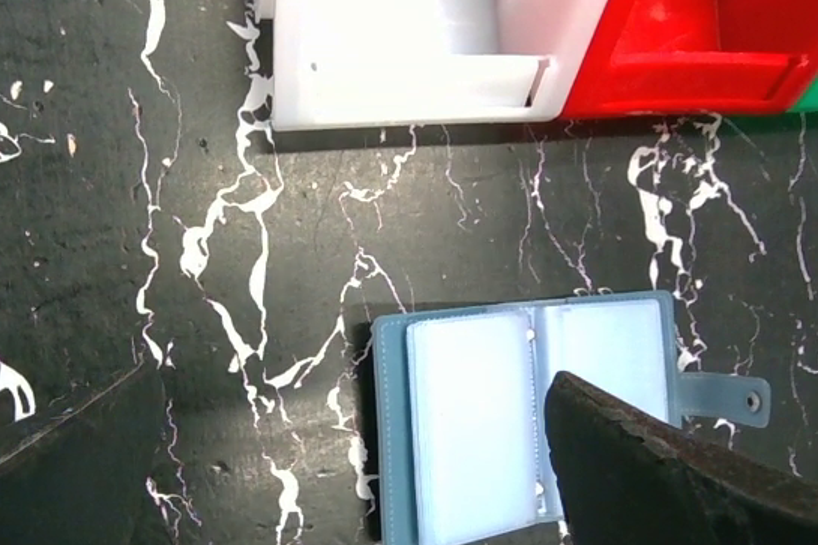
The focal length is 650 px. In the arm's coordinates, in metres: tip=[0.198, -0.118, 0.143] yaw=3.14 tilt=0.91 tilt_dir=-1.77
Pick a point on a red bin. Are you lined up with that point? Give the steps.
Red bin: at (734, 11)
Spot straight below the gripper: (279, 347)
Gap right in the image ≈ 0.220 m
Gap up in the image ≈ 0.162 m
Image right, in the arm's axes = (cos(yaw), sin(yaw)) = (cos(3.14), sin(3.14)) = (-1.000, 0.002)
Image up, in the arm's axes = (-sin(yaw), cos(yaw)) = (-0.002, -1.000)
Move = gap right · image right + gap up · image up = 0.220 · (-1.000, 0.002) + 0.162 · (-0.002, -1.000) = (-0.220, -0.162) m
Target = tip + move = (0.198, -0.118) + (-0.220, -0.162) = (-0.022, -0.280) m
Distance to move = √((-0.220)² + (-0.162)²) = 0.273 m
Lined up (within 0.02 m)? 0.273 ≥ 0.02, so no
